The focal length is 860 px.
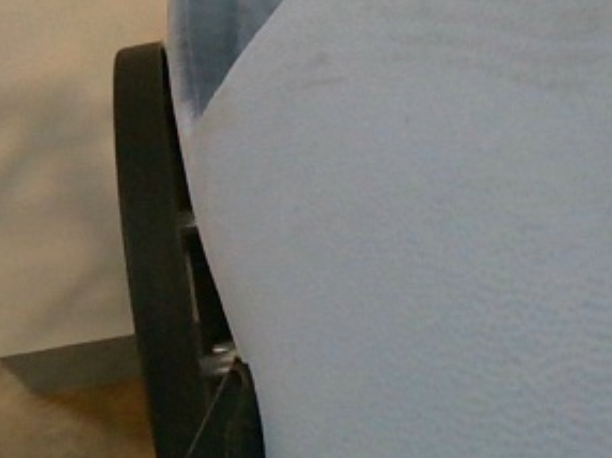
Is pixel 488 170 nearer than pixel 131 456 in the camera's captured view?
Yes

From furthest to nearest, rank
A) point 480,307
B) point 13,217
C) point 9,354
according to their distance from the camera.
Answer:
point 9,354
point 13,217
point 480,307

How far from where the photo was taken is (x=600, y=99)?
70mm

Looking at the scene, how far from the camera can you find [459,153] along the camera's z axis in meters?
0.072

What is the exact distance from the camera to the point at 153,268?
0.240 meters

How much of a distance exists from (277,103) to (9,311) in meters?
0.583

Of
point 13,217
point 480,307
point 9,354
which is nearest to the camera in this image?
point 480,307

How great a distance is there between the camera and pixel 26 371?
74.7 centimetres

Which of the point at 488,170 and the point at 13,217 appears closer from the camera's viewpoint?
the point at 488,170

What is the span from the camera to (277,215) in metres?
0.081

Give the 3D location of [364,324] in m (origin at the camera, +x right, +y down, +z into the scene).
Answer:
(0.005, 0.008, 0.074)

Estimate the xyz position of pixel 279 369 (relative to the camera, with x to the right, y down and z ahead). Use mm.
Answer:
(-3, 13, 80)

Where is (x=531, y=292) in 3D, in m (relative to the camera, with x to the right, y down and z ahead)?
(0.017, 0.005, 0.069)

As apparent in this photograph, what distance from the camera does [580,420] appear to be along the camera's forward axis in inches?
2.62

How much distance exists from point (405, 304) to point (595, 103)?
0.86 inches

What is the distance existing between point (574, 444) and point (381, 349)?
0.016 meters

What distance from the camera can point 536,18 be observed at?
0.237 ft

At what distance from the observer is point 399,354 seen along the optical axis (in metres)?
0.072

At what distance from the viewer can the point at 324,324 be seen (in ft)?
0.252

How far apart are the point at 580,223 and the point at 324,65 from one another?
2.7 centimetres

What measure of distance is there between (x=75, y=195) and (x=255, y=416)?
1.391 ft

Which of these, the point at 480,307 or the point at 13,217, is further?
the point at 13,217
